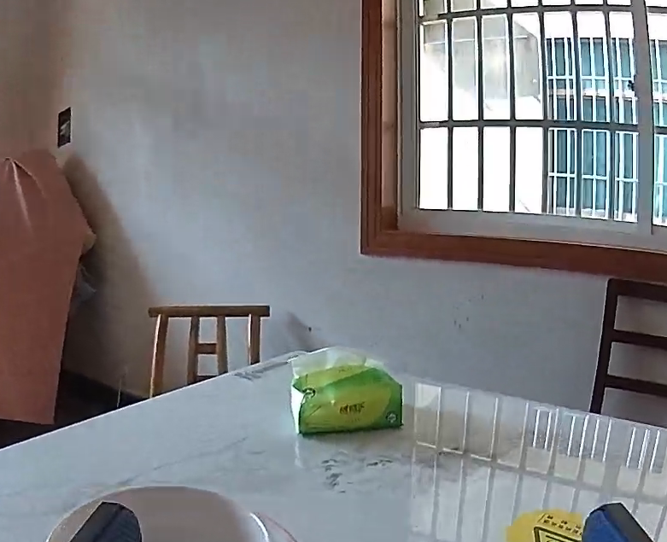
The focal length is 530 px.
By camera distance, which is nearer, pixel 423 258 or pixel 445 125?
pixel 423 258

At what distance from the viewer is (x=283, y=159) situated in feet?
5.371

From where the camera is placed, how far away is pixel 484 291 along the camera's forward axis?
1.297 metres

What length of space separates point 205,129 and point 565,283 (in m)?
1.325

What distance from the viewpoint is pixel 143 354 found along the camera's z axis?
218.1 centimetres

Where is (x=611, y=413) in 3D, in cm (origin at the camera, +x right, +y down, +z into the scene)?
(66.8, 32.5, 110.6)

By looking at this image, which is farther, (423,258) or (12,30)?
(12,30)

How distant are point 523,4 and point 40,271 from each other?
205.9cm

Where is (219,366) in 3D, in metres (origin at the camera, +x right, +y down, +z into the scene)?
(-0.365, 0.296, 1.624)

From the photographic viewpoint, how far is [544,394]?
1215 mm

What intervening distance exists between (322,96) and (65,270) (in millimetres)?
1355

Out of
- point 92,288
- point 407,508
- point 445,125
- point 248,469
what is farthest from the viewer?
point 92,288

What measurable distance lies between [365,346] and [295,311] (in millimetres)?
270

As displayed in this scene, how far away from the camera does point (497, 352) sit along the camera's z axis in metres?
1.284

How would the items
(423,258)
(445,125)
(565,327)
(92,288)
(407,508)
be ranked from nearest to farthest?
(407,508)
(565,327)
(423,258)
(445,125)
(92,288)

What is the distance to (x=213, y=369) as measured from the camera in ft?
5.524

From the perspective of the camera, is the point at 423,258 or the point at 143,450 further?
the point at 423,258

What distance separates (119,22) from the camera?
2122mm

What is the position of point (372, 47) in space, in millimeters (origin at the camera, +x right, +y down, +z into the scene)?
(104, -647, 1415)

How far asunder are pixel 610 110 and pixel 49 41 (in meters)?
2.844

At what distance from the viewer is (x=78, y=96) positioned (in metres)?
2.352

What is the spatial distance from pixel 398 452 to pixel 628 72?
1.241 meters

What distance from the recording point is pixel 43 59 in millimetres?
2589
